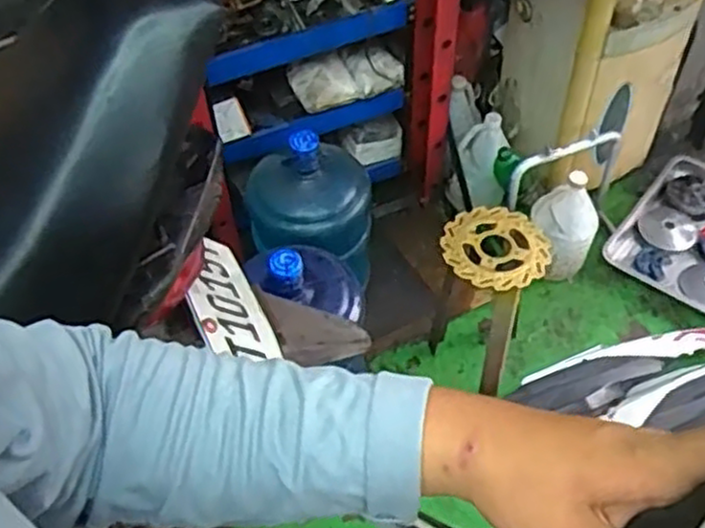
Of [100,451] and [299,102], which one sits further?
[299,102]

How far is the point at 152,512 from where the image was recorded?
1.318 feet

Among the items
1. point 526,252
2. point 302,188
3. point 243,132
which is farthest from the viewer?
point 243,132

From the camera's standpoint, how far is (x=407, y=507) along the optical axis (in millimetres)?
374

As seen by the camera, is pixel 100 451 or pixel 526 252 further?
pixel 526 252

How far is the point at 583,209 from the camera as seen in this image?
163.2 cm

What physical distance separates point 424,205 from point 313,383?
5.144ft

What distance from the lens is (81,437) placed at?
365 mm

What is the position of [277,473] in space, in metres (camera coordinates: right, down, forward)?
(-0.038, 0.106, 0.371)

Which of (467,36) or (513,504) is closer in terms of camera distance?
(513,504)

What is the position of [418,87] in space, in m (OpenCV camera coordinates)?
(0.156, -0.422, 1.760)

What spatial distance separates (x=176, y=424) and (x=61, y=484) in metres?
0.061

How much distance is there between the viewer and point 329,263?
4.467ft

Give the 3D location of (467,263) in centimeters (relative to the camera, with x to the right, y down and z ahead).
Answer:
(20.9, -0.1, 134.2)

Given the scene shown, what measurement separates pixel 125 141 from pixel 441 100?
1.249 meters

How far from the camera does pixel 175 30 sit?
0.544 m

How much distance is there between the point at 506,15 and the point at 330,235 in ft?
2.575

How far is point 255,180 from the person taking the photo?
1564mm

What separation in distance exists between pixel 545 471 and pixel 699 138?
2061 mm

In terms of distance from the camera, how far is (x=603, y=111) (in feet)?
5.743

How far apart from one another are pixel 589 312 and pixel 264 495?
1.483 metres

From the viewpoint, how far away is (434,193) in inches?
76.88

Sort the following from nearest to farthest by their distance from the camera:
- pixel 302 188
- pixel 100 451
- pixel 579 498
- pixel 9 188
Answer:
1. pixel 579 498
2. pixel 100 451
3. pixel 9 188
4. pixel 302 188
